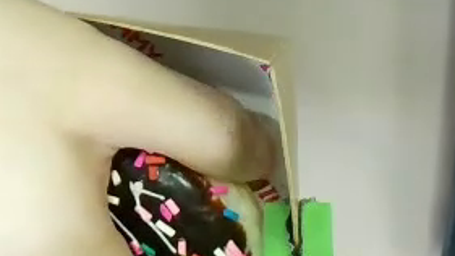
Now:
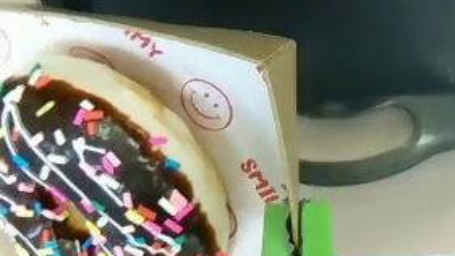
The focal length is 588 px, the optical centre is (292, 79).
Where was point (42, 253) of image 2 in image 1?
out of view
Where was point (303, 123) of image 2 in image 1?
out of view
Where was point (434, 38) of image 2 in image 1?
out of view
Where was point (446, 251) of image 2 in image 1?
out of view
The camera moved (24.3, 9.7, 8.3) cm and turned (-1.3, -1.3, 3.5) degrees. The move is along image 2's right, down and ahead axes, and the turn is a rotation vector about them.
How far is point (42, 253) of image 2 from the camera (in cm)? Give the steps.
Match in image 1: out of view, so can't triangulate
Estimated depth ~ 16.9 cm
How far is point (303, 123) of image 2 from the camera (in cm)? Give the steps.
Match in image 1: out of view, so can't triangulate
Estimated depth ~ 32.1 cm
